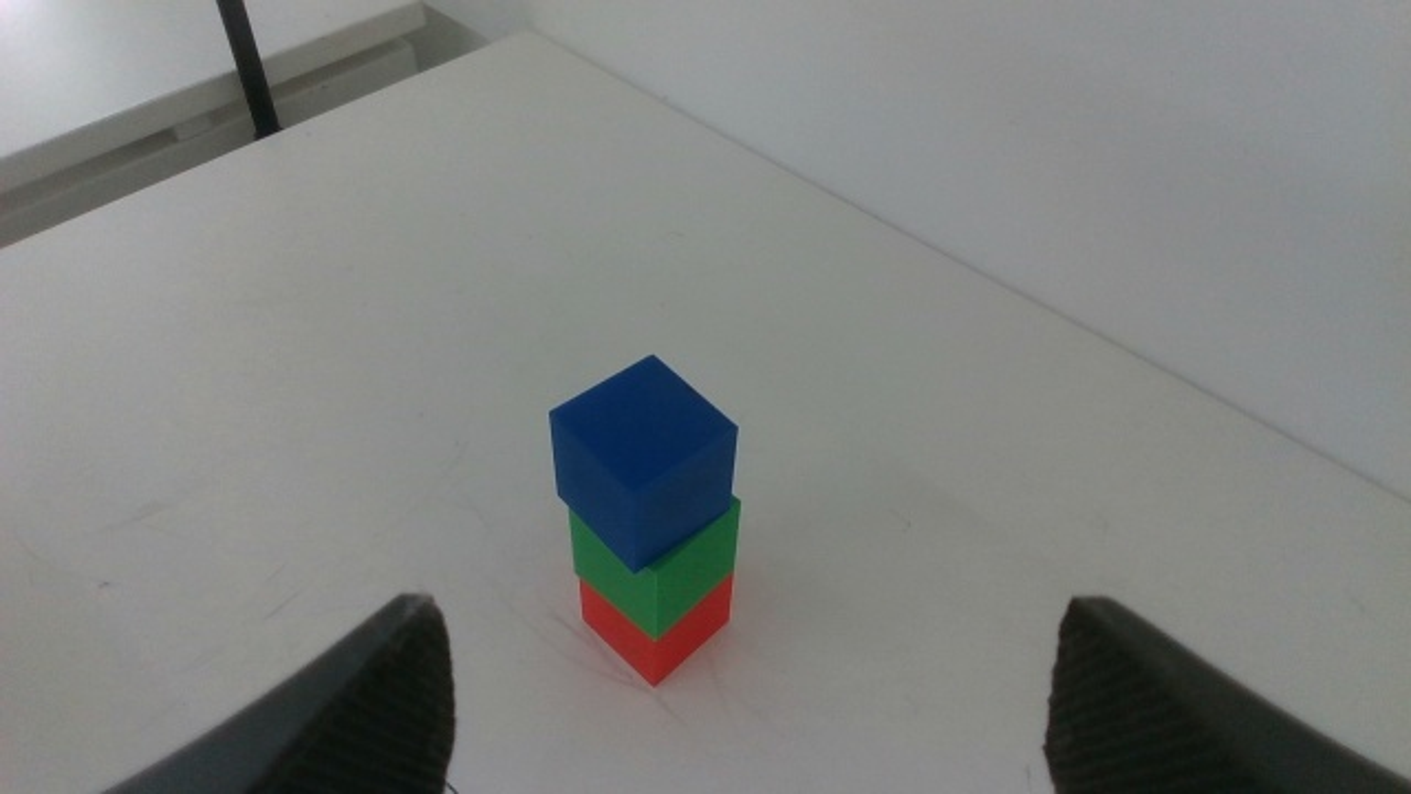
Measured point to point, the green cube @ [653, 594] and the blue cube @ [644, 440] are 2.7 inches apart.
The real-world width of the blue cube @ [644, 440] is close to 2.8 inches.
